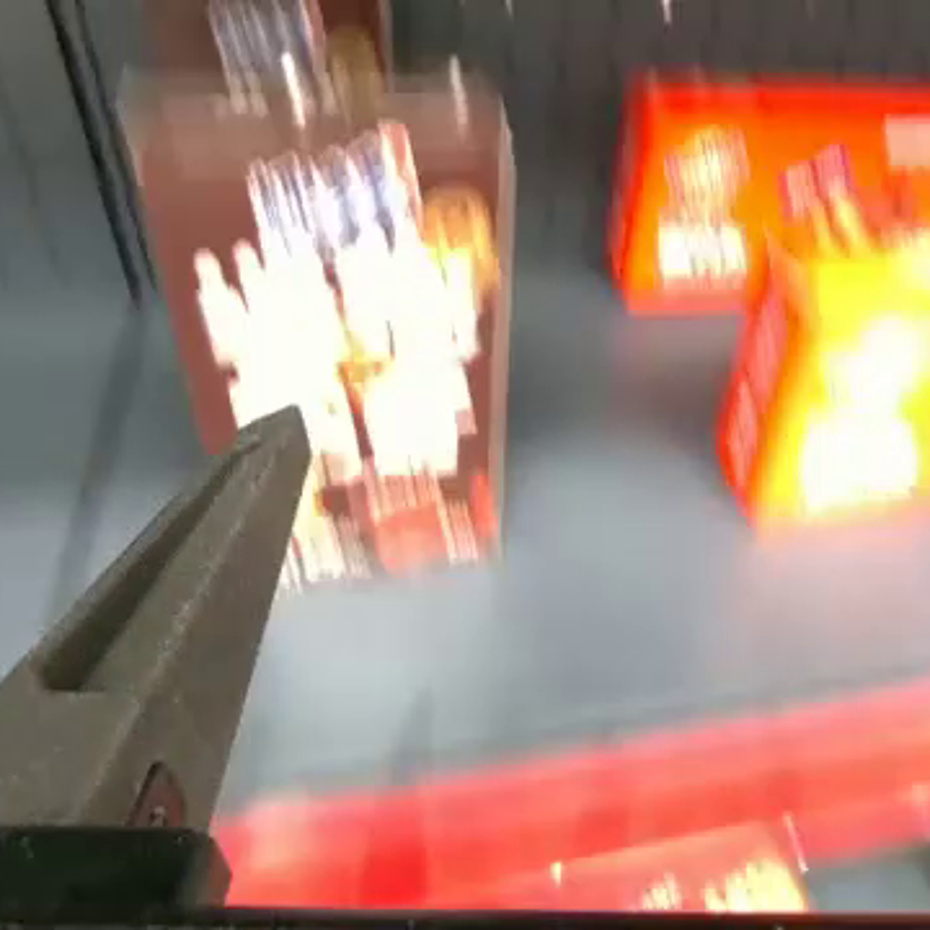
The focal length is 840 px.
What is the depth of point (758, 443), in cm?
32.5
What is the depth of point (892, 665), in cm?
28.6
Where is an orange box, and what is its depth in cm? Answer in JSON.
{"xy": [740, 151], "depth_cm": 43.3}
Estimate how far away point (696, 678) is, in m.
0.276
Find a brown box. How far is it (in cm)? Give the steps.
Pixel: (331, 272)
Opposite edges: (176, 329), (505, 329)
Apparent size = 505 − 176 = 329 px
True size ≈ 9.9 cm
Depth = focal length × true size / apparent size = 840 × 9.9 / 329 = 25.3 cm
